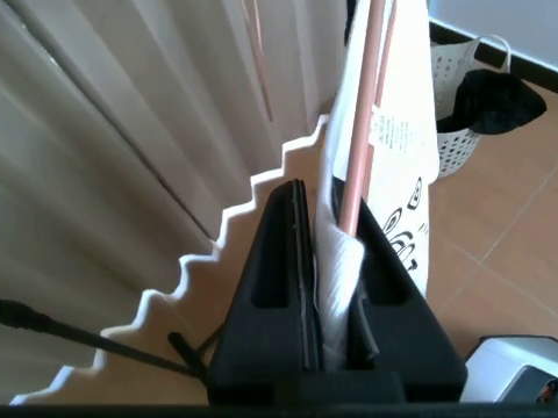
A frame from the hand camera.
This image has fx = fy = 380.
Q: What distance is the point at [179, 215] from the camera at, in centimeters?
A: 123.5 centimeters
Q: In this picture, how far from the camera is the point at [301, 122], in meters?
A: 1.322 meters
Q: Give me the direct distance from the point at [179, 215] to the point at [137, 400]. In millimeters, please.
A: 625 millimeters
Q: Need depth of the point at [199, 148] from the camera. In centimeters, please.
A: 111.6 centimeters
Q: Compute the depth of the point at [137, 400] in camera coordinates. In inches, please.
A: 48.8 inches
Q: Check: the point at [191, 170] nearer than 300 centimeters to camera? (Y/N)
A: Y
